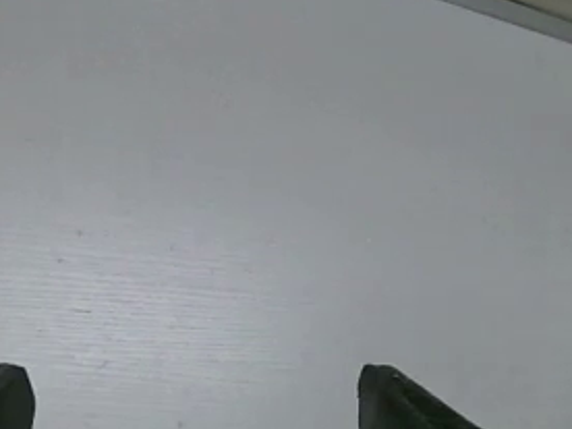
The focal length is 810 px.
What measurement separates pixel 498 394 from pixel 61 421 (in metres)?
0.310

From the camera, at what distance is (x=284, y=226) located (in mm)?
509

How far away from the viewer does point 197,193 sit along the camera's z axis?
48.3 cm

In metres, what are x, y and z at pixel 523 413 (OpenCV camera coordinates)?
(0.165, 0.140, 0.570)

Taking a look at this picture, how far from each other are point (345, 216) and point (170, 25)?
164 millimetres

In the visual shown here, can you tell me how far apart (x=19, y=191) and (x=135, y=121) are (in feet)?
0.281

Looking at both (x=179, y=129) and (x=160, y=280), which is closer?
(x=160, y=280)

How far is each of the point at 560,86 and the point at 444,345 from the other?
0.282 meters

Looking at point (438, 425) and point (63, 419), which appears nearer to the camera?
point (438, 425)

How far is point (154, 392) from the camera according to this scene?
0.428 meters

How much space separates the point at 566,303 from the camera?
2.064ft

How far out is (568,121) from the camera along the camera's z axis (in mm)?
702

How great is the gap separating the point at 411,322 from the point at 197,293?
157 millimetres

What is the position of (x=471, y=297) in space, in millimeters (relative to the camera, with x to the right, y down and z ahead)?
(129, 59, 576)

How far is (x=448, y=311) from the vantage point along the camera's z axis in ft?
1.841

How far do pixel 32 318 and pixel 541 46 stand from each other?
19.78 inches

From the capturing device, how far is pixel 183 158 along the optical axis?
486 millimetres

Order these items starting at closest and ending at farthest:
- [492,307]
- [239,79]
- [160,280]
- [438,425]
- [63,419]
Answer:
1. [438,425]
2. [63,419]
3. [160,280]
4. [239,79]
5. [492,307]

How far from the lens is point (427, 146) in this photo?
0.602 m

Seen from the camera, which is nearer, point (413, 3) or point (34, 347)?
point (34, 347)

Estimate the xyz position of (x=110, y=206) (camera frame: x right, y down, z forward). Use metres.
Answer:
(-0.098, -0.004, 0.450)

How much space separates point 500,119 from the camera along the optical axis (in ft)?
2.149

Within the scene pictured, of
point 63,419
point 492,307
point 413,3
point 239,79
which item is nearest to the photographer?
point 63,419
